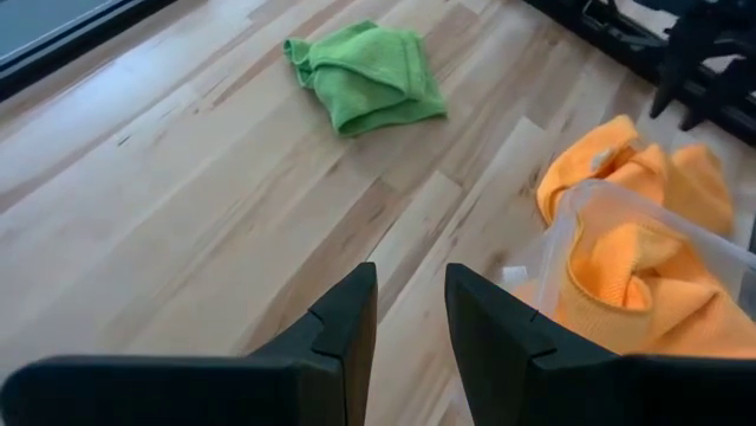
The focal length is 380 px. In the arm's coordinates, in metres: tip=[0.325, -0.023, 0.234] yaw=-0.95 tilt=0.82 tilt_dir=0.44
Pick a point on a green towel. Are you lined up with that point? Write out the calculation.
Green towel: at (363, 69)
Spot straight below the gripper: (338, 363)
Error right in the picture ≈ 0.006 m
Error up in the picture ≈ 0.273 m
Picture right, in the arm's axes = (cos(yaw), sin(yaw)) = (cos(-0.95), sin(-0.95)) = (0.582, -0.813)
Picture up, in the arm's axes = (-sin(yaw), cos(yaw)) = (0.813, 0.582)
Move = error right × picture right + error up × picture up = 0.006 × (0.582, -0.813) + 0.273 × (0.813, 0.582) = (0.225, 0.154) m
New position = tip + move = (0.325, -0.023) + (0.225, 0.154) = (0.550, 0.131) m
Distance to move = √(0.225² + 0.154²) = 0.273 m
Lined up (within 0.02 m)? 0.273 ≥ 0.02, so no
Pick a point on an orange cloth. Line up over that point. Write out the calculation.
Orange cloth: at (644, 301)
Spot straight below the gripper: (338, 363)
Error right in the picture ≈ 0.151 m
Error up in the picture ≈ 0.019 m
Picture right, in the arm's axes = (cos(yaw), sin(yaw)) = (cos(-0.95), sin(-0.95)) = (0.582, -0.813)
Picture up, in the arm's axes = (-sin(yaw), cos(yaw)) = (0.813, 0.582)
Move = error right × picture right + error up × picture up = 0.151 × (0.582, -0.813) + 0.019 × (0.813, 0.582) = (0.103, -0.112) m
New position = tip + move = (0.325, -0.023) + (0.103, -0.112) = (0.428, -0.135) m
Distance to move = √(0.103² + (-0.112)²) = 0.152 m
Lined up before moving (within 0.02 m)? 0.152 ≥ 0.02, so no
